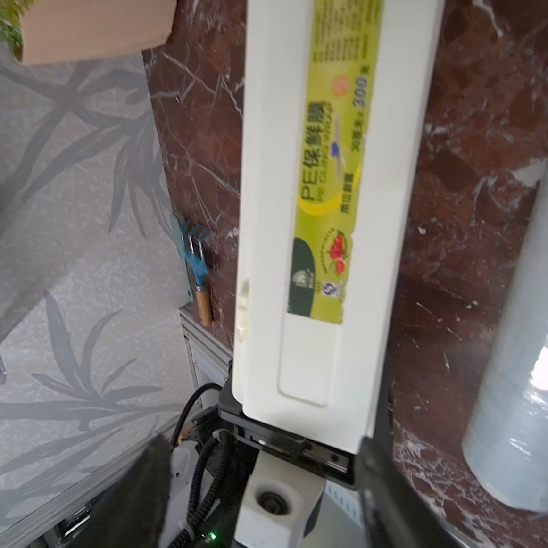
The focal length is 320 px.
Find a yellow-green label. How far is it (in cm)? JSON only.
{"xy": [347, 2], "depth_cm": 13.1}
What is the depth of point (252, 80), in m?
0.161
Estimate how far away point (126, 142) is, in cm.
60.7
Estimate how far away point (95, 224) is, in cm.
61.0
